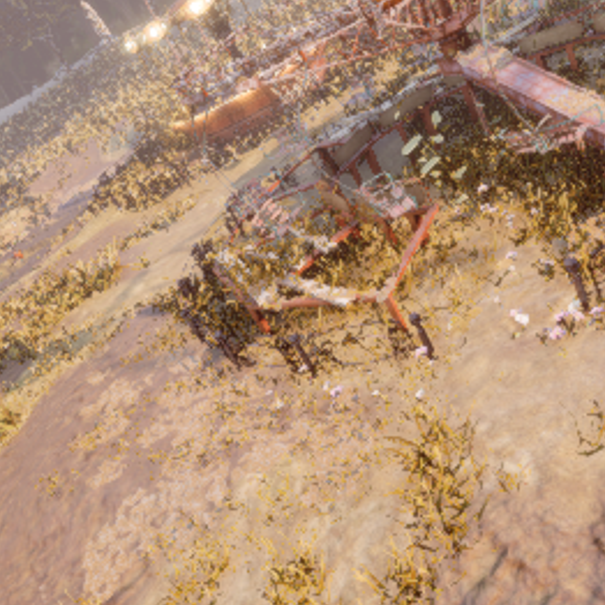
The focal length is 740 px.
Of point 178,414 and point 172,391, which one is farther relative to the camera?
point 172,391

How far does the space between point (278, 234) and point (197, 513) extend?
17.9ft

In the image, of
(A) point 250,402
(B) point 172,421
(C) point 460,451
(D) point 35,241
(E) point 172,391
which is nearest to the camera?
(C) point 460,451

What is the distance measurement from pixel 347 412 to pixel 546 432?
2.90 meters

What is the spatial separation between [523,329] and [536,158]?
484cm

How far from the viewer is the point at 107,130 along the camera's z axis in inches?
1977

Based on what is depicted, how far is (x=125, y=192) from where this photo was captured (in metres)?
32.2

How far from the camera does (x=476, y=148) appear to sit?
50.0 ft

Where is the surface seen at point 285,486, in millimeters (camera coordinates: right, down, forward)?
(-209, 2331, 8970)

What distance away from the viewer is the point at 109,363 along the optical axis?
15979 mm

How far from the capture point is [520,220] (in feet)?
39.7

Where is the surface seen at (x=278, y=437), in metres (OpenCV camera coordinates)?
(-0.32, 1.89, 9.89)

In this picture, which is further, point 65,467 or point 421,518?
point 65,467

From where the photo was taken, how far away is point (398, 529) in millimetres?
7341

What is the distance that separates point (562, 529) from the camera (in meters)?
6.34

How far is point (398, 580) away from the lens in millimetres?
6946

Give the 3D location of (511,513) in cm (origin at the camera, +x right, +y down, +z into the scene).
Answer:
(199, 203, 673)

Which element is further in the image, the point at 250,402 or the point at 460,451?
the point at 250,402

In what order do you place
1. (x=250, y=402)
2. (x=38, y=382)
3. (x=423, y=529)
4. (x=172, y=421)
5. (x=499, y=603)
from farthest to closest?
(x=38, y=382), (x=172, y=421), (x=250, y=402), (x=423, y=529), (x=499, y=603)

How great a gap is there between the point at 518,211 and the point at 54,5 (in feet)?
219

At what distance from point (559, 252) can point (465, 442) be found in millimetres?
3958

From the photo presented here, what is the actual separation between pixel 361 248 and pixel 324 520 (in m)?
7.08

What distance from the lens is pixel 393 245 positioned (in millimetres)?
13520
